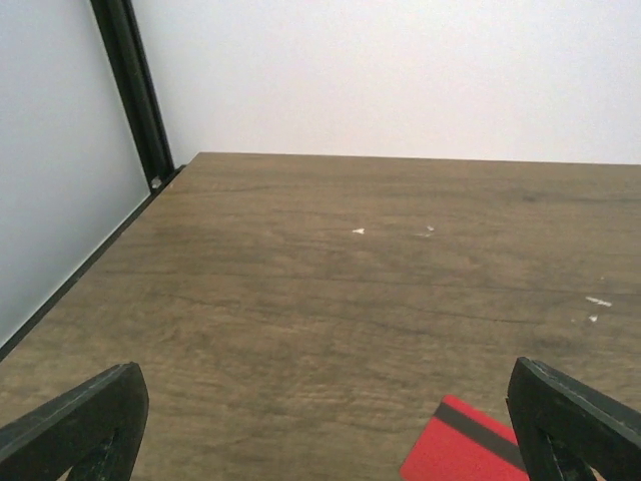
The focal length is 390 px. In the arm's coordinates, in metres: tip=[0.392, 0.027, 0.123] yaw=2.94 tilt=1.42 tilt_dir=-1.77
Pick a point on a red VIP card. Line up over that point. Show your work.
Red VIP card: at (464, 445)
Where the gripper would land: below the picture
Offset right in the picture ≈ 0.067 m
Offset up in the picture ≈ 0.045 m
Picture right, in the arm's axes = (cos(yaw), sin(yaw)) = (cos(2.94), sin(2.94)) = (-0.980, 0.200)
Picture up, in the arm's axes = (-sin(yaw), cos(yaw)) = (-0.200, -0.980)
Move = offset right * picture right + offset up * picture up = 0.067 * (-0.980, 0.200) + 0.045 * (-0.200, -0.980) = (-0.075, -0.031) m
Goal = tip + move = (0.392, 0.027) + (-0.075, -0.031) = (0.317, -0.004) m
Distance to move = sqrt((-0.075)^2 + (-0.031)^2) = 0.081 m
Lined up before the move (within 0.02 m)? 0.081 >= 0.02, so no
